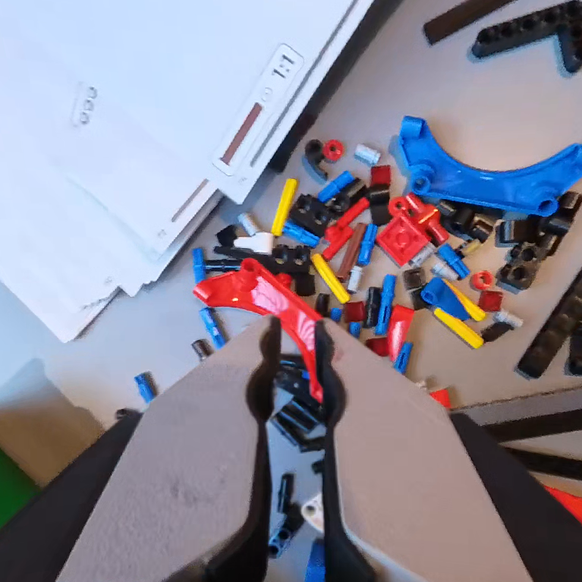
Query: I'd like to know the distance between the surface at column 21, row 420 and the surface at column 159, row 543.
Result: 0.185 m.
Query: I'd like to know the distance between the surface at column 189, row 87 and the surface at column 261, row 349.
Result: 0.124 m.
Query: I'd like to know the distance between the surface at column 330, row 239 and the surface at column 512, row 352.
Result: 0.088 m.
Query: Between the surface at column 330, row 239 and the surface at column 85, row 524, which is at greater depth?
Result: The surface at column 330, row 239.
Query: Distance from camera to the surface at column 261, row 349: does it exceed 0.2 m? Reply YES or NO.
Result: NO.
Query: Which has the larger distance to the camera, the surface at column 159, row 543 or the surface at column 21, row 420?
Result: The surface at column 21, row 420.
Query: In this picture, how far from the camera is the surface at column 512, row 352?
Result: 0.194 m.
